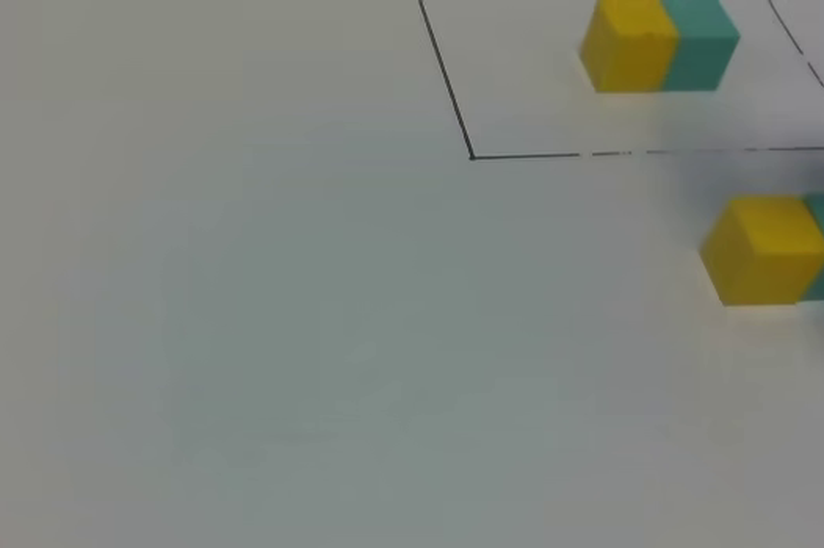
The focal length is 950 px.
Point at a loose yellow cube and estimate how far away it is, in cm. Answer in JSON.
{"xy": [766, 252], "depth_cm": 46.7}
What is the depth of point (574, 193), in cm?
53.3
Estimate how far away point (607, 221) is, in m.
0.521
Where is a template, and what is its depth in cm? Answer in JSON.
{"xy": [531, 102], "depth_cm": 58.2}
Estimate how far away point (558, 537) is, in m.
0.399
